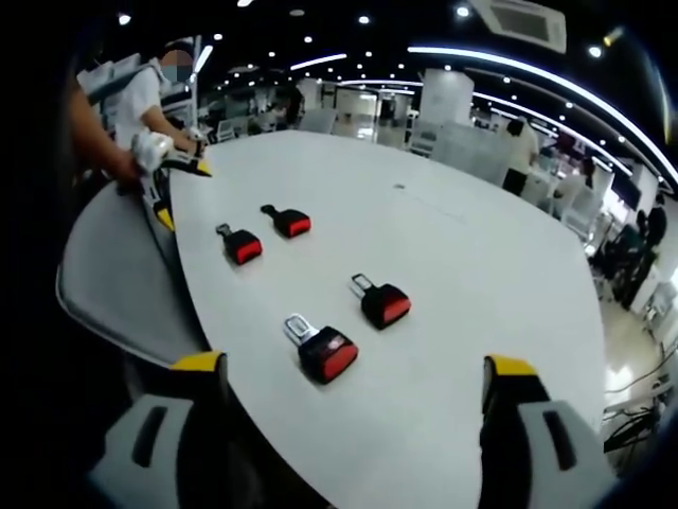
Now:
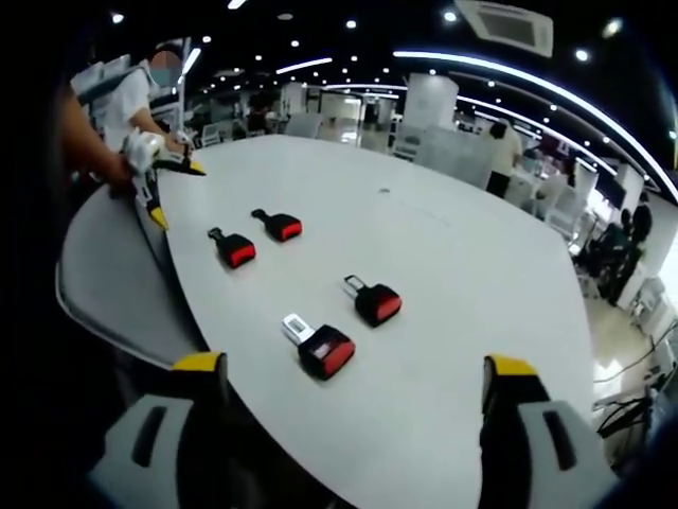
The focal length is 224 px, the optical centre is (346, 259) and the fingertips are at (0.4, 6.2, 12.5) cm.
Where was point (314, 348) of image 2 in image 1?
[314, 351]
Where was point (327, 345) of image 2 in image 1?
[329, 347]
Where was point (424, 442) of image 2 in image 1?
[423, 451]
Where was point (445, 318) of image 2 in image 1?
[455, 321]
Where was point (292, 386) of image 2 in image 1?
[292, 389]
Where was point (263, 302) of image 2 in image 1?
[268, 300]
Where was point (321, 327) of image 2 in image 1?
[323, 328]
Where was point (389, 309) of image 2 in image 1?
[396, 311]
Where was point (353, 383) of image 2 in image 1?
[355, 387]
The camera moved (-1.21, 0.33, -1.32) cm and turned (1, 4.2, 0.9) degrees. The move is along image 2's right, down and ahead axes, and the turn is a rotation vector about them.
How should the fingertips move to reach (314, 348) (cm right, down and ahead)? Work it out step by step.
In image 1: (314, 351)
Lens distortion: small
With the camera's turn undone = (314, 351) rotated by (-1, -4.2, -0.9) degrees = (298, 357)
Disparity in x = 298 - 314 = -16 px
Pixels from centre = 298 - 346 = -48 px
Depth = (focal length × move right - pixels from centre × move ahead) / disparity = (224 × (-1.21) - (-48) × (-1.32)) / (-16) = (-271.04 - 63.36) / (-16) = -334.4 / (-16) = 20.9 cm
Right of the camera ≈ -3.2 cm
Down from the camera ≈ 8.9 cm
From the fingertips = (right, down, depth) - fingertips = (-3.2, 8.9, 20.9) - (0.4, 6.2, 12.5) = (-3.6, 2.7, 8.4) cm
Between the fingers? no
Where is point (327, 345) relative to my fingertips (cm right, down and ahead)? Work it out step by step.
In image 1: (329, 347)
Lens distortion: too large to triangulate
Estimated depth ≈ 21.9 cm
Right of the camera ≈ -1.9 cm
Down from the camera ≈ 8.9 cm
From the fingertips = (right, down, depth) - fingertips = (-1.9, 8.9, 21.9) - (0.4, 6.2, 12.5) = (-2.3, 2.7, 9.4) cm
Between the fingers? no
